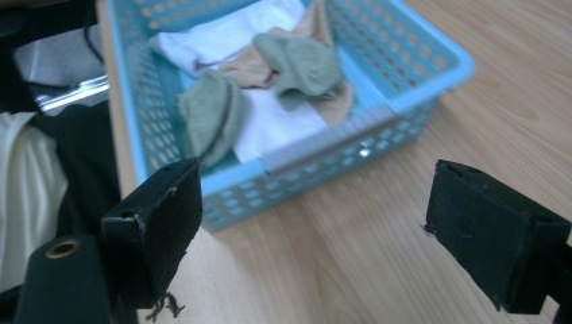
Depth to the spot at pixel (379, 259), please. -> 20.3 cm
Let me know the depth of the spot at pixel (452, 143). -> 24.5 cm
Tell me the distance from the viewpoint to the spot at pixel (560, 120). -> 24.6 cm
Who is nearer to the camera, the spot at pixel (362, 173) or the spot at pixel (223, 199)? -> The spot at pixel (223, 199)
